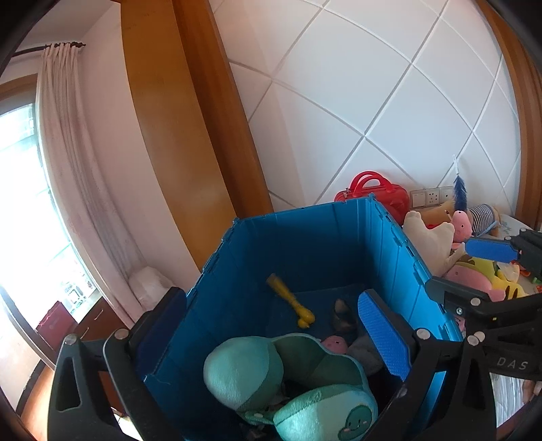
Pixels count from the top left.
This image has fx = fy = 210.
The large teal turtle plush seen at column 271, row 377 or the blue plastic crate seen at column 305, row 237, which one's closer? Looking at the blue plastic crate seen at column 305, row 237 and the large teal turtle plush seen at column 271, row 377, the camera sits closer to the large teal turtle plush.
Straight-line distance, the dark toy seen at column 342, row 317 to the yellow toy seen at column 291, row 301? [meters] distance from the dark toy seen at column 342, row 317 to the yellow toy seen at column 291, row 301 is roughly 0.189 m
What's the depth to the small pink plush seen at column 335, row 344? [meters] The small pink plush seen at column 335, row 344 has a depth from the camera of 0.427 m.
